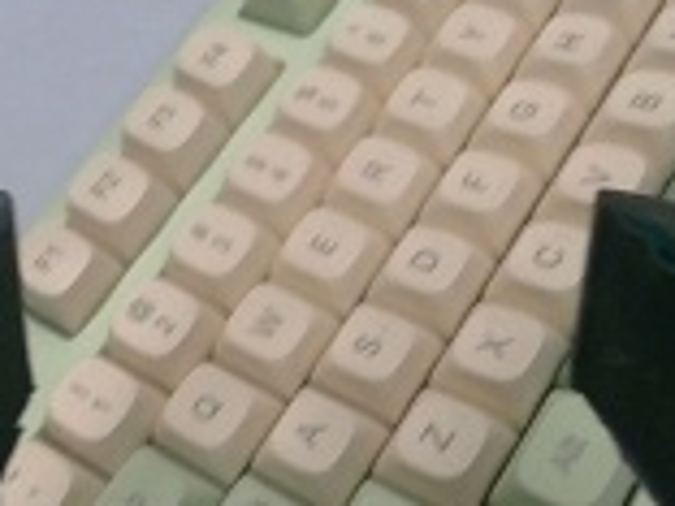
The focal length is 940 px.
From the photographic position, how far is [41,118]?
0.265 m

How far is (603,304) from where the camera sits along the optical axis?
106mm

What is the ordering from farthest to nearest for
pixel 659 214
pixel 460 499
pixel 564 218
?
pixel 564 218
pixel 460 499
pixel 659 214

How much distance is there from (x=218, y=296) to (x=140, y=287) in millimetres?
15

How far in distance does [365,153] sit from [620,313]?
0.295 ft

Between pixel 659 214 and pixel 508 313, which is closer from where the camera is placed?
pixel 659 214

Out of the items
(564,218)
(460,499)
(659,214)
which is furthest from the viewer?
(564,218)

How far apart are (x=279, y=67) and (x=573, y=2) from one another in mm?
62

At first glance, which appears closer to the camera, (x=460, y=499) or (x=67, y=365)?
(x=460, y=499)

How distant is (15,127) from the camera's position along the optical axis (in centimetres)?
26.6

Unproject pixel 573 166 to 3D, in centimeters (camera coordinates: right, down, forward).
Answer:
(4.2, -1.5, 17.5)

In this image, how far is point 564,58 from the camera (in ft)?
0.621

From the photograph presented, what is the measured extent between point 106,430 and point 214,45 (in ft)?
0.290

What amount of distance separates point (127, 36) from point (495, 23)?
12.3 cm

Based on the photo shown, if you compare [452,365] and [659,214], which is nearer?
[659,214]

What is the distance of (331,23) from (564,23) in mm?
51

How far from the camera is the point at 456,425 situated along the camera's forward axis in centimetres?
15.1

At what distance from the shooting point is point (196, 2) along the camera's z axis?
278mm

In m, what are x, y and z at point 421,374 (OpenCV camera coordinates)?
(0.014, 0.021, 0.161)

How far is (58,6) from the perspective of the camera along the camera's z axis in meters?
0.294

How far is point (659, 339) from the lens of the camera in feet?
0.317

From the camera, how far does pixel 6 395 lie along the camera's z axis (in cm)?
9.5

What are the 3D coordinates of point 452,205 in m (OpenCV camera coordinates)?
(0.020, -0.008, 0.175)
